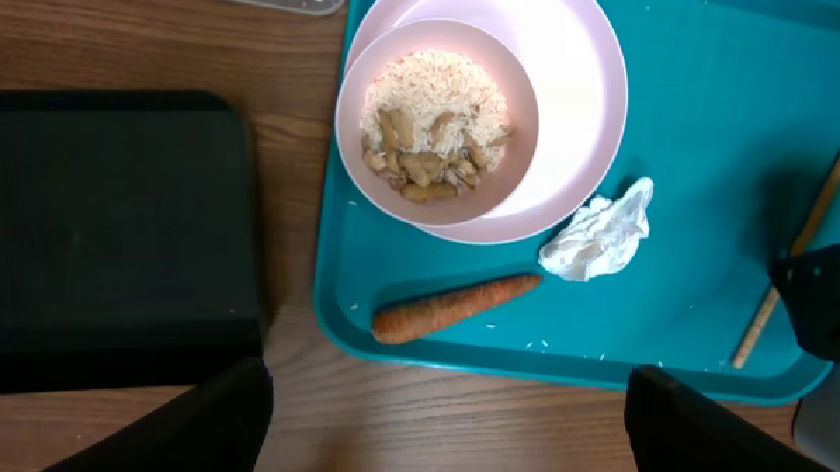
What's the remaining forward stroke to the wide pale pink bowl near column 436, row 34 in meters? Use a full sentence.
The approach depth from the fingertips to the wide pale pink bowl is about 0.219 m.
Could you tell me the side and height adjustment to line the gripper up with the wide pale pink bowl in meters? Use a full sentence.
The sideways and vertical offset from the gripper's axis to the wide pale pink bowl is 0.009 m to the left and 0.052 m up.
Does the white tissue lie on the left-hand or right-hand side of the gripper? Use a full sentence.
To center on the white tissue, the arm must translate right.
Euclidean distance, fingertips → the carrot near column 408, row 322 in meters? Use a full sentence.
The carrot is located 0.229 m from the end effector's fingertips.
